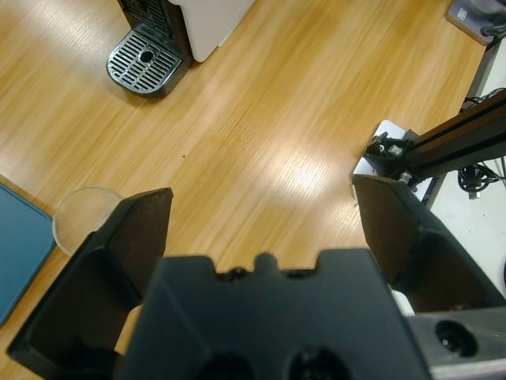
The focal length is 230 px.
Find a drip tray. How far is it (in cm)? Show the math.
Location: (141, 66)
Opposite edges: (114, 50), (172, 84)
Span in pixels = sqrt((172 - 114)**2 + (84 - 50)**2) = 67 px
Physical span ~ 8.7 cm
Depth = focal length * physical span / span in pixels = 230 * 8.7 / 67 = 29.9 cm
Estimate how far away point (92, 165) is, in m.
0.316
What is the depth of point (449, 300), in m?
0.067
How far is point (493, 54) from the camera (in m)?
0.410
